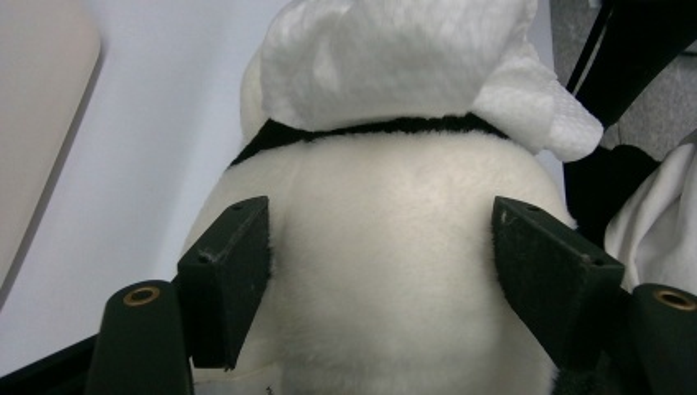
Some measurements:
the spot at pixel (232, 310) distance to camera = 7.3 centimeters
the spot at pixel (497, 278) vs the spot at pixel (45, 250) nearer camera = The spot at pixel (497, 278)
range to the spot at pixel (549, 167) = 23.8 centimeters
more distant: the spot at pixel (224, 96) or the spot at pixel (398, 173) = The spot at pixel (224, 96)
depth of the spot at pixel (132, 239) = 22.5 centimeters
